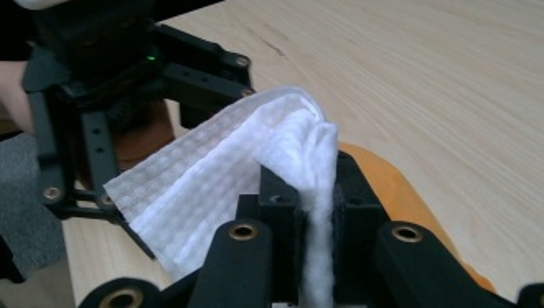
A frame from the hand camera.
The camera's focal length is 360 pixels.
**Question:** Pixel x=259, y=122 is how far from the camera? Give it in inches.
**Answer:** 4.7

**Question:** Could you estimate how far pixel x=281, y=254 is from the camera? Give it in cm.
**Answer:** 7.8

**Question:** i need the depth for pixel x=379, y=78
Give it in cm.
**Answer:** 36.3

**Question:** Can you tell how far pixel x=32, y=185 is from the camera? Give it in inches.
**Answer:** 50.1

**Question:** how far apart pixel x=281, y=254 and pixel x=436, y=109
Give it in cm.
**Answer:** 28.9

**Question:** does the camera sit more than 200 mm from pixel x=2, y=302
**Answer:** yes

